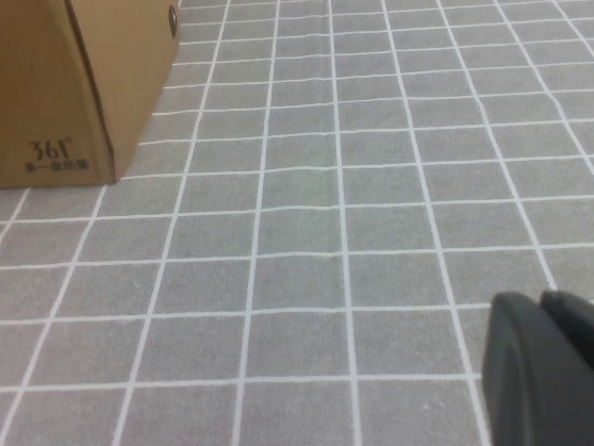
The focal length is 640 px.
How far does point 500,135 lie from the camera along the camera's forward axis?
410mm

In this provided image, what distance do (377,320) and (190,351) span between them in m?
0.087

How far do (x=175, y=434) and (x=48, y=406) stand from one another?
59 millimetres

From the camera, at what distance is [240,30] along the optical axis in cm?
56.6

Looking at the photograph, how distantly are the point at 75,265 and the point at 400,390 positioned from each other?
0.182 meters

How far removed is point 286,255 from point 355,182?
74 mm

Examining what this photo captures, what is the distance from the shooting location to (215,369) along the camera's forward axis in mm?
281

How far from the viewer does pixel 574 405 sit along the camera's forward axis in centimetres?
7.8

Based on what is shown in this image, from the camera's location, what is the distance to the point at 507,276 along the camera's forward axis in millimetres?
315

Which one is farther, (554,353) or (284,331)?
(284,331)

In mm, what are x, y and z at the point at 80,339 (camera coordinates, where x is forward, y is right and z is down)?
(300, -101, 54)

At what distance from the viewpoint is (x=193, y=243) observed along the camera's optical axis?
34.7cm

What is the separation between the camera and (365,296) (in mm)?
310

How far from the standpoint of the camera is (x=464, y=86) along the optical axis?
46.2 cm

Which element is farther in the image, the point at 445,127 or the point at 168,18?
the point at 168,18

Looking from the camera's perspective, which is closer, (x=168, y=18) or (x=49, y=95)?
(x=49, y=95)

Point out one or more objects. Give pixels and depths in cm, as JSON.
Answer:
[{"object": "shoe box", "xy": [29, 71], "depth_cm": 34.6}]

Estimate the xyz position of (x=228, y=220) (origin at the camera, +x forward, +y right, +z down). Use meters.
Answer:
(0.361, -0.039, -0.001)
